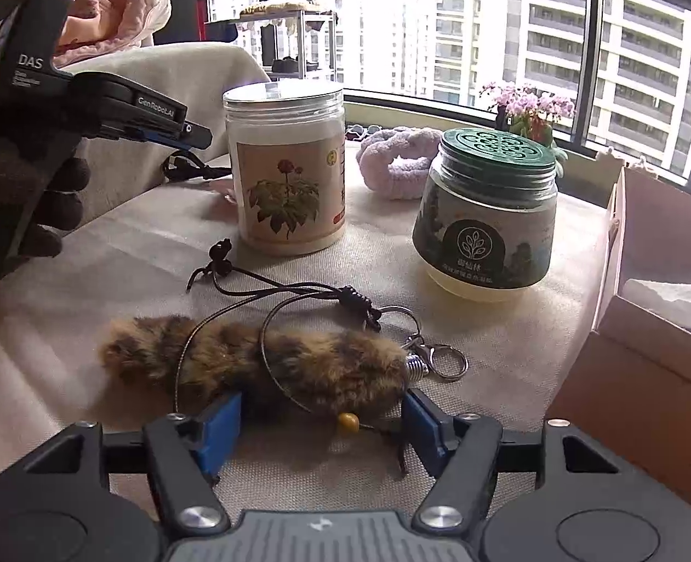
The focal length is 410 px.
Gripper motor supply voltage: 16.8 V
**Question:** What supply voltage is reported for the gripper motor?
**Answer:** 16.8 V

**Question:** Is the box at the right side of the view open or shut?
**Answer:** Open

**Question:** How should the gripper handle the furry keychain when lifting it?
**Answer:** It should grasp the furry body gently and keep the loose cord from snagging on the jaws.

**Question:** Range to the cloth-covered table at pixel <14, 369> in mm? Format: JSON
**Answer:** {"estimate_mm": 166}

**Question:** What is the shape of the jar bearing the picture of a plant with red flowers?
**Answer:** The jar is cylindrical.

